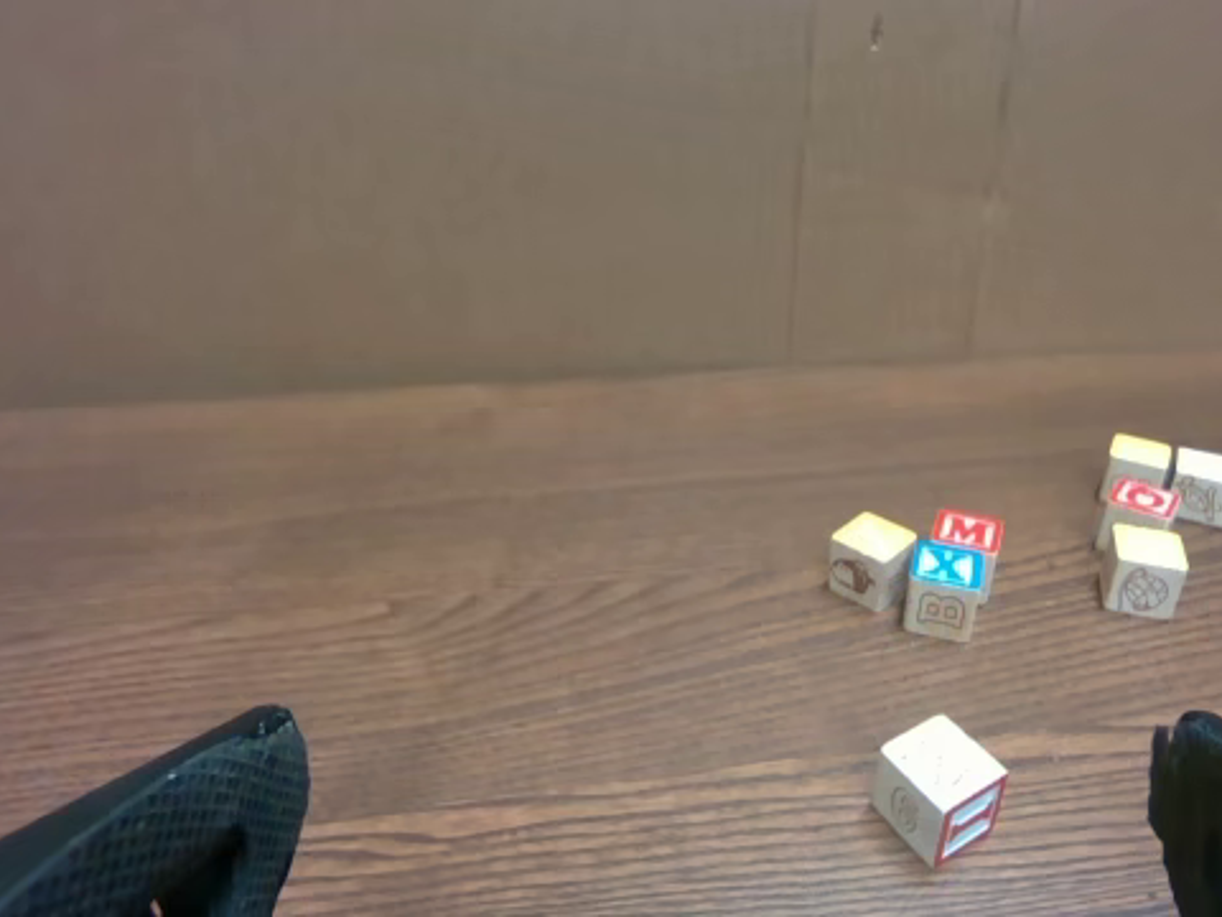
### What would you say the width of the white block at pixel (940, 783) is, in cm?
I'd put it at 4.7 cm.

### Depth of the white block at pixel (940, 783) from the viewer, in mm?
Close to 265 mm.

